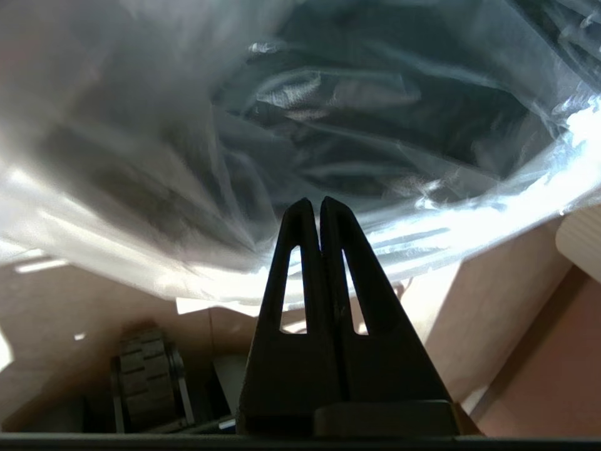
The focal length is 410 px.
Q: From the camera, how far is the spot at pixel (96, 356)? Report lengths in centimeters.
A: 53.1 centimeters
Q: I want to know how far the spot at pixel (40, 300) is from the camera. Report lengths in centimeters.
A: 44.4 centimeters
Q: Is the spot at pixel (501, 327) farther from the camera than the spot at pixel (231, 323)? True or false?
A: true
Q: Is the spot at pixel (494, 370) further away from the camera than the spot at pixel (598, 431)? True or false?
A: true
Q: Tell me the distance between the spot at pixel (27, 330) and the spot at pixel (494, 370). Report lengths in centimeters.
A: 111.5 centimeters
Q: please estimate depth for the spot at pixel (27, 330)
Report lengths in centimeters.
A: 46.1 centimeters
